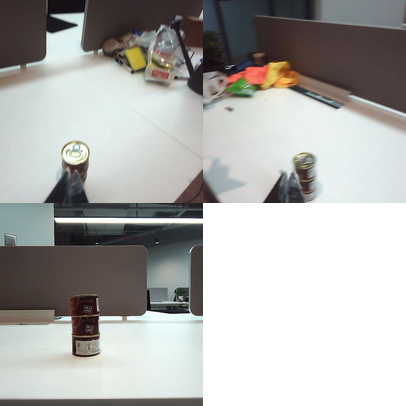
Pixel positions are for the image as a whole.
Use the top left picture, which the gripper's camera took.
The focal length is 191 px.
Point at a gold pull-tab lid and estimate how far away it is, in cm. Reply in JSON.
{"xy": [75, 152], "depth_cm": 36.6}
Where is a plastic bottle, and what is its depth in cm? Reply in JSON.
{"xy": [160, 54], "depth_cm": 85.7}
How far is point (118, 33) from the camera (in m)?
1.008
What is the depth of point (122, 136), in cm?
56.1
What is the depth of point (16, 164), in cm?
44.5
